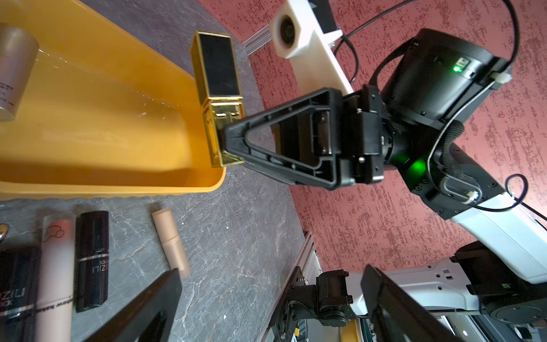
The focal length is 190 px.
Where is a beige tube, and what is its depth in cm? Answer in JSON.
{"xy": [164, 221], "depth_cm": 23.4}
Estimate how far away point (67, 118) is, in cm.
18.9
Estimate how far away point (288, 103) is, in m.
0.127
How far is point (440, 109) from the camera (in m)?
0.166
